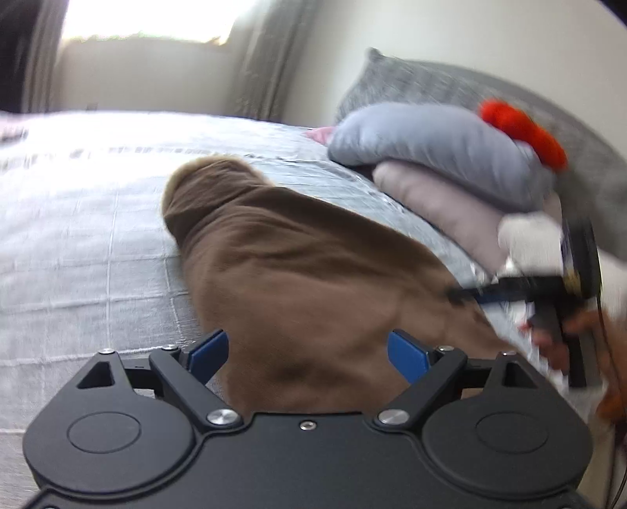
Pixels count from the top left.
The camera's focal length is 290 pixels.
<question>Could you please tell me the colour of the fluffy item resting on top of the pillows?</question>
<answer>Bright red-orange</answer>
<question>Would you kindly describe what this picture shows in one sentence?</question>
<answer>A gripper with two jaws faces a folded piece of soft cloth lying on a bed with pillows, while a hand holding a dark device is visible at the right.</answer>
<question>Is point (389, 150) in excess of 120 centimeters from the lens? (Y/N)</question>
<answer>N</answer>
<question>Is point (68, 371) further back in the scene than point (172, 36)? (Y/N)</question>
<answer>N</answer>
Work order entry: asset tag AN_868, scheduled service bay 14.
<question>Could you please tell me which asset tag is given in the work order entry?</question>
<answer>AN_868</answer>
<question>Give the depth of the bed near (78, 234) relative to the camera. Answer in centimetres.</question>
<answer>28.7 centimeters</answer>
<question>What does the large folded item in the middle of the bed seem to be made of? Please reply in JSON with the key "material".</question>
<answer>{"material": "soft fabric"}</answer>
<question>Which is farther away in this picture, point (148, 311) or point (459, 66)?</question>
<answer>Point (459, 66)</answer>
